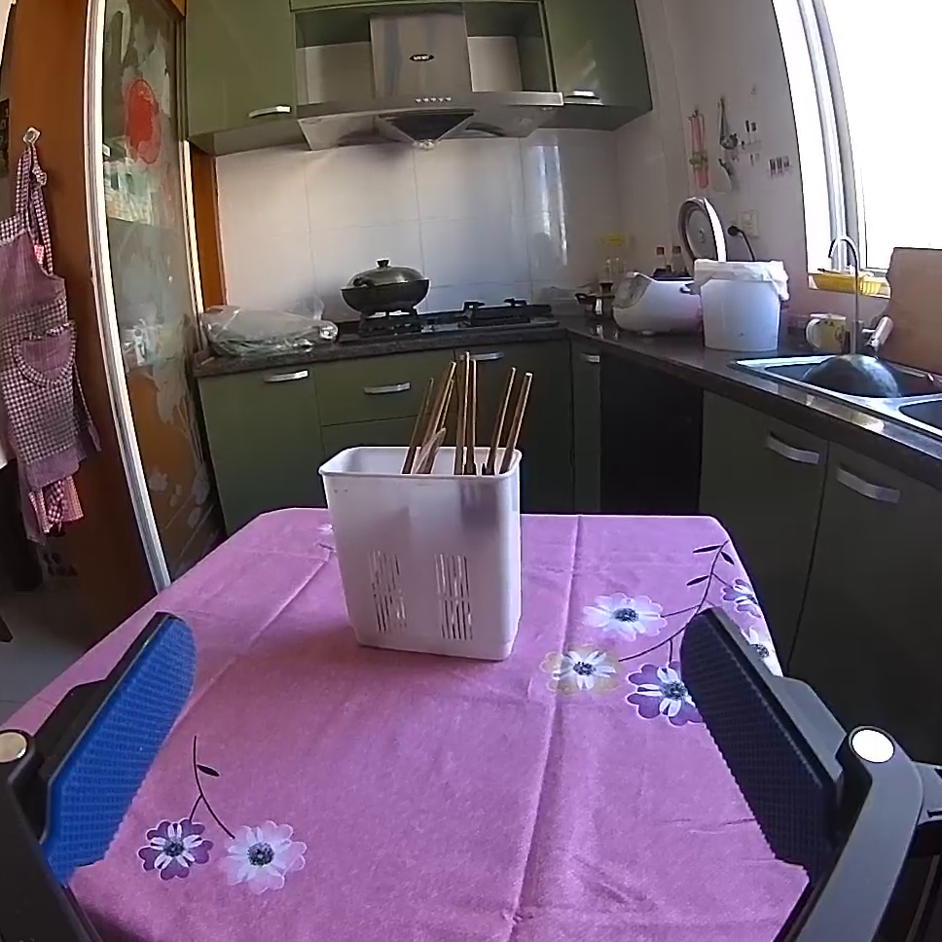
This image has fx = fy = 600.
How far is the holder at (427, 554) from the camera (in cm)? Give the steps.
Actual size ≈ 13.9 cm
Opposite edges: (338, 553), (520, 553)
Size in the image = 520 − 338 = 182 px
Depth = focal length × actual size ÷ size in the image = 600 × 13.9 ÷ 182 = 45.8 cm
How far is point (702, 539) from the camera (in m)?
0.606
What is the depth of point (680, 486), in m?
1.293
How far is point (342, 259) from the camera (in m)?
2.369
